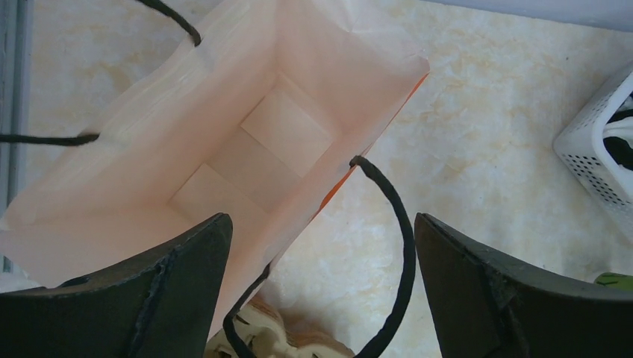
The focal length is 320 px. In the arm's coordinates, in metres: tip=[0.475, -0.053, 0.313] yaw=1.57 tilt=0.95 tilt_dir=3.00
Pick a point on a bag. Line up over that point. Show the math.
Bag: at (343, 76)
Spot straight below the gripper: (312, 218)
Gap right in the picture ~ 0.039 m
Gap up in the picture ~ 0.111 m
Picture right, in the arm's axes = (cos(yaw), sin(yaw)) = (cos(1.57), sin(1.57)) = (0.001, 1.000)
Picture up, in the arm's axes = (-sin(yaw), cos(yaw)) = (-1.000, 0.001)
Move = gap right * picture right + gap up * picture up = 0.039 * (0.001, 1.000) + 0.111 * (-1.000, 0.001) = (-0.111, 0.039) m
Target = tip + move = (0.475, -0.053) + (-0.111, 0.039) = (0.364, -0.014) m
Distance to move = sqrt((-0.111)**2 + 0.039**2) = 0.118 m
Already lined up (within 0.02 m)? 0.118 >= 0.02, so no
